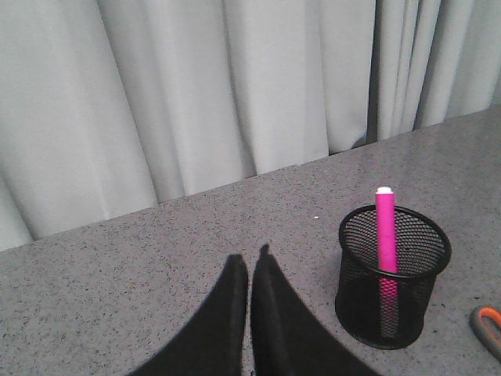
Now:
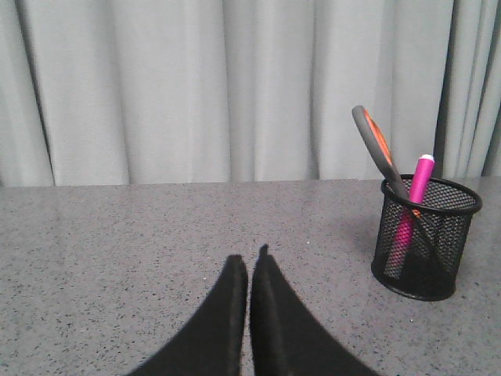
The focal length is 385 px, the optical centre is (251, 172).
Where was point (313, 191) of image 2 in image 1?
[254, 197]
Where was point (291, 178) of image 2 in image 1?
[226, 181]
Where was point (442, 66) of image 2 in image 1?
[370, 24]
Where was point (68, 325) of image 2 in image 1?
out of view
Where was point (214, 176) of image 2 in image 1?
[136, 204]
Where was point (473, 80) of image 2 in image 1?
[402, 35]
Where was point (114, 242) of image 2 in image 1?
[30, 357]
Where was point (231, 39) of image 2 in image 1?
[118, 39]
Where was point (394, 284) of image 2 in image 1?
[367, 338]
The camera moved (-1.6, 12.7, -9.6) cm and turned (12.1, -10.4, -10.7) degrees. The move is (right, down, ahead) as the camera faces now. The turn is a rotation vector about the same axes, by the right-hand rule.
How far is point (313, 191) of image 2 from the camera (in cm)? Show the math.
Match in image 1: (254, 197)
Lens distortion: small
With the camera's turn undone = (254, 197) rotated by (-12.1, 10.4, 10.7) degrees = (313, 289)
Shift in y = 289 - 191 = 98 px
Pixels from centre = 289 - 172 = 117 px
Depth = (focal length · move down - pixels from centre · move ahead) / shift = (385 · 12.7 - 117 · (-9.6)) / 98 = (4889.5 - (-1123.2)) / 98 = 6012.7 / 98 = 61.4 cm
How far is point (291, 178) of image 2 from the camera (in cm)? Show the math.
Match in image 1: (226, 181)
Lens distortion: small
With the camera's turn undone = (226, 181) rotated by (-12.1, 10.4, 10.7) degrees = (287, 266)
Shift in y = 266 - 178 = 88 px
Pixels from centre = 266 - 172 = 94 px
Depth = (focal length · move down - pixels from centre · move ahead) / shift = (385 · 12.7 - 94 · (-9.6)) / 88 = (4889.5 - (-902.4)) / 88 = 5791.9 / 88 = 65.8 cm
